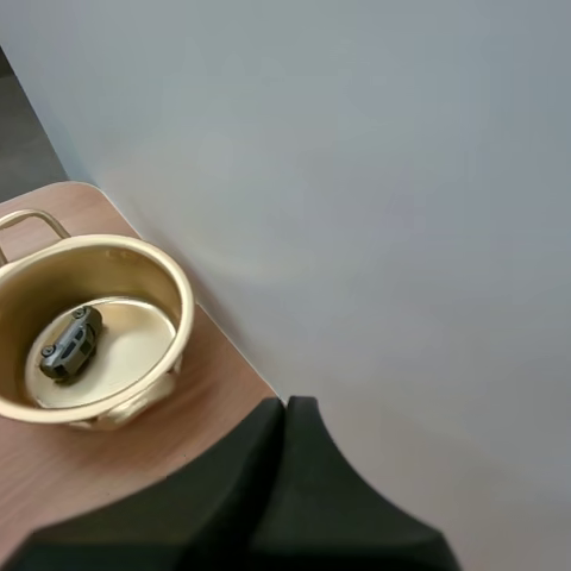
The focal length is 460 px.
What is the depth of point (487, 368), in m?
0.157
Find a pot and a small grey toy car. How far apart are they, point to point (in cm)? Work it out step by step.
Pot: at (17, 314), depth ≈ 36.9 cm
Small grey toy car: at (64, 357), depth ≈ 36.2 cm
Difference in the image plane ≈ 5.5 cm
Depth difference = 36.9 - 36.2 = 0.7 cm
Distance = √(difference in the image plane² + depth difference²) = √(5.5² + 0.7²) = 5.5 cm
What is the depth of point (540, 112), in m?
0.097
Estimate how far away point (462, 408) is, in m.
0.184
